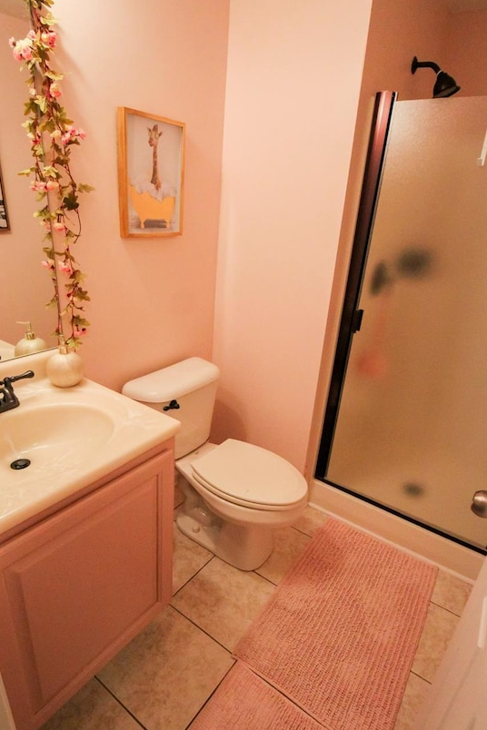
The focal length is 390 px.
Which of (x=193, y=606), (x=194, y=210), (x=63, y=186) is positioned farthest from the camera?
(x=194, y=210)

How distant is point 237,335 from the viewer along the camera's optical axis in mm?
2017

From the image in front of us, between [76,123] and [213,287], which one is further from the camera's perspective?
[213,287]

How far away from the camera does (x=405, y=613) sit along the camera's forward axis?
1.54 m

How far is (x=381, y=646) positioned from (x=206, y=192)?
1.95 m

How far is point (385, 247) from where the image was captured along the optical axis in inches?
65.5

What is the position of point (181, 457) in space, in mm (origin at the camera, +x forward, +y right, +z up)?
(1749, -280, -415)

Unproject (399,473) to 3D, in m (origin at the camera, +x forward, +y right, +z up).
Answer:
(1.88, 0.74, -0.52)

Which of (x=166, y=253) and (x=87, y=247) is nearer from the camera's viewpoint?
(x=87, y=247)

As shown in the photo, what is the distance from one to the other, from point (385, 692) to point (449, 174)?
181cm

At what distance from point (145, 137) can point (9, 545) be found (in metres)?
1.36

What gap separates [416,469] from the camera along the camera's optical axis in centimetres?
184

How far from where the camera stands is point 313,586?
1620 mm

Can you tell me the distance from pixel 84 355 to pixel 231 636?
116 cm

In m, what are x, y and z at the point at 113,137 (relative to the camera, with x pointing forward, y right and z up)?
(1.35, -0.44, 0.77)

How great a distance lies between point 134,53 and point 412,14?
44.8 inches

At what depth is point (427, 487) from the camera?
72.1 inches

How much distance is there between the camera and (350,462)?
2005mm

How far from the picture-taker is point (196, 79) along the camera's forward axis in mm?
1589

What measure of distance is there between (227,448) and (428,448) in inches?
35.7

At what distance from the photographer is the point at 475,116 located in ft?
4.59

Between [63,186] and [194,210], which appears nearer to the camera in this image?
[63,186]

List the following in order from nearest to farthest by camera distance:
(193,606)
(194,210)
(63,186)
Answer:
(63,186) < (193,606) < (194,210)
